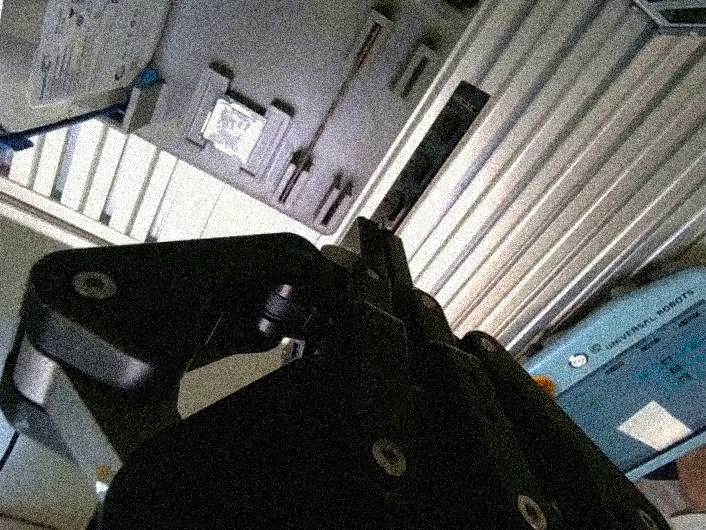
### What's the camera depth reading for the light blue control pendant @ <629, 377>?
15.6 inches.

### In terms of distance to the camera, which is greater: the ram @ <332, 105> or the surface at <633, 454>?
The surface at <633, 454>.

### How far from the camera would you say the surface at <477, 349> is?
4.4 inches.

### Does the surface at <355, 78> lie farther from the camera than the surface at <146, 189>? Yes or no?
No.

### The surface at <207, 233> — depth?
14.4 inches.

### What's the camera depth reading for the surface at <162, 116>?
12.3 inches.

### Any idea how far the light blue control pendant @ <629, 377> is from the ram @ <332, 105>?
14.0 inches.

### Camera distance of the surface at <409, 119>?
12.5 inches.

